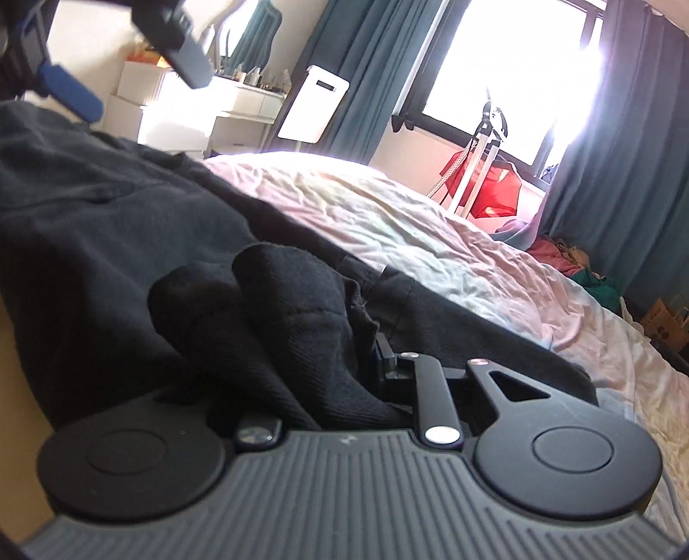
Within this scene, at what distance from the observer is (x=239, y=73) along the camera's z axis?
61.50 inches

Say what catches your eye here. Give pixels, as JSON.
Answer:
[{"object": "trousers", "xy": [108, 224]}]

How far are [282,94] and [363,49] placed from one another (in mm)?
710

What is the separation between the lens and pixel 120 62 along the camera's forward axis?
37.54 inches

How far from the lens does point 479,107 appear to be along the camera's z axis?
1690 millimetres

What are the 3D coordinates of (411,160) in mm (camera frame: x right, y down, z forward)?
(352, -643, 1818)

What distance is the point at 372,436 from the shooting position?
0.186 feet

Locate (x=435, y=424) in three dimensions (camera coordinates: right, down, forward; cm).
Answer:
(1.8, 3.3, 6.0)

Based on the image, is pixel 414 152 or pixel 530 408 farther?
pixel 414 152

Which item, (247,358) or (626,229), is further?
(626,229)

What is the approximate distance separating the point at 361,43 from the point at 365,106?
0.49 m

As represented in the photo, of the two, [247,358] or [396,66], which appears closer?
[247,358]

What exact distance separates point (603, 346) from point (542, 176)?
4.651 ft

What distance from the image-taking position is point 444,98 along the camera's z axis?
1.78 m

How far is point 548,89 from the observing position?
1.45 metres

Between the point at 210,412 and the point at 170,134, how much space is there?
54.43 inches

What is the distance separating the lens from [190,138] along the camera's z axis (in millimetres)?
1183

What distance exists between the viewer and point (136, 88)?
916 millimetres
